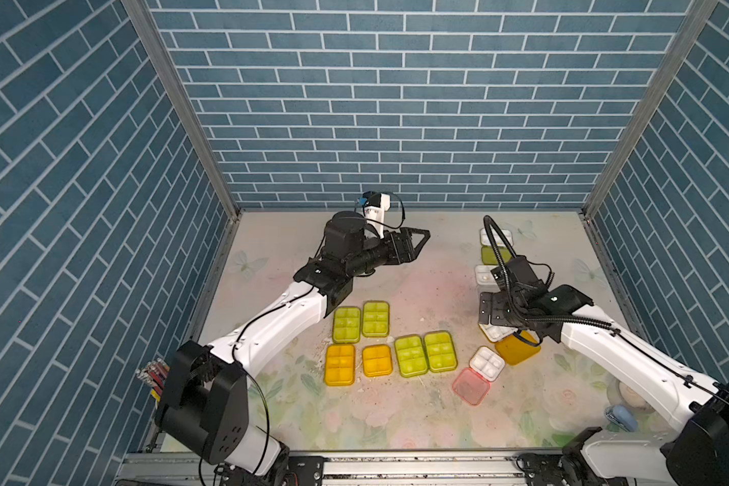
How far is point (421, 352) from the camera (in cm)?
91.4
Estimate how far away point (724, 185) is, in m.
0.77
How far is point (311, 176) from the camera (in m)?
1.17
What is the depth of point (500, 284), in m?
0.67
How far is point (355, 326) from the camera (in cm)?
95.8
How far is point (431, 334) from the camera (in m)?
0.95
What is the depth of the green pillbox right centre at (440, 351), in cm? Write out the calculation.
Endpoints: (437, 331), (443, 371)
Actual size ≈ 9.8 cm
Apparent size = √((443 - 437)² + (371 - 331)²) = 40 px
Focal length ≈ 370 px
Distance from the camera = focal length · actual size / apparent size = 370 · 9.8 / 40 = 90.7 cm
